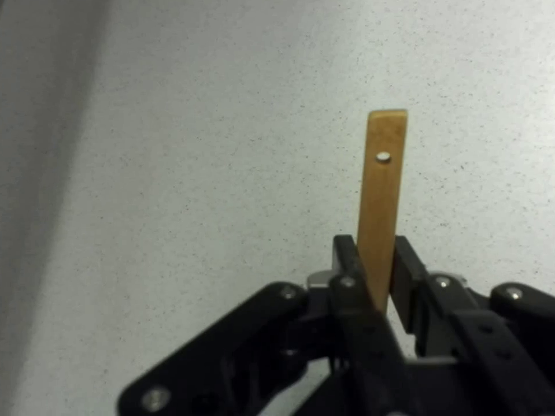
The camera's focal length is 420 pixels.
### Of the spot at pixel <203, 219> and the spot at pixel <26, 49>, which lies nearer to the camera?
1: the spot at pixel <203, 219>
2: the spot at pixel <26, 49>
1

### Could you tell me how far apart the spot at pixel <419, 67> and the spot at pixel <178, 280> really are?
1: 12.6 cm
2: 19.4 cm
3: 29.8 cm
3

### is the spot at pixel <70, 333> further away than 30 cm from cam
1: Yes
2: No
1

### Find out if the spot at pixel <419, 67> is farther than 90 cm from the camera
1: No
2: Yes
1

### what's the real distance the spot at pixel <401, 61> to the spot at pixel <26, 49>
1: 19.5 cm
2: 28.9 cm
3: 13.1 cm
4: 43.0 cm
4

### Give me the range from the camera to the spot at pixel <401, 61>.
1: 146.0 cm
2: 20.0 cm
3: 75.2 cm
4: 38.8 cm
4

